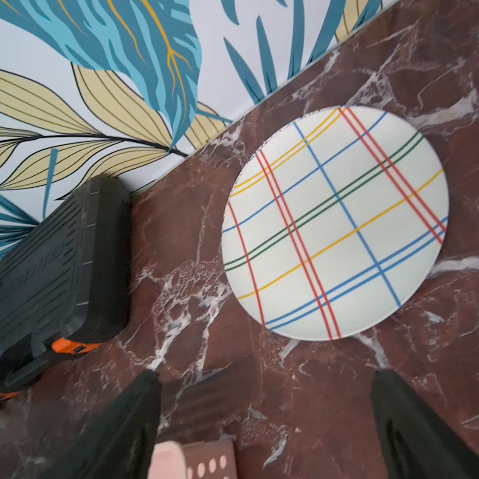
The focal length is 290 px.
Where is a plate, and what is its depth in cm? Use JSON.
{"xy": [335, 226], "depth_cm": 31.1}
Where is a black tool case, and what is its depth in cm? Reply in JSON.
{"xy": [55, 308], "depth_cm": 41.9}
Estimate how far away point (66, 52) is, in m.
0.39
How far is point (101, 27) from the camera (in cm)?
37.7
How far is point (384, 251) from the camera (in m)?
0.27
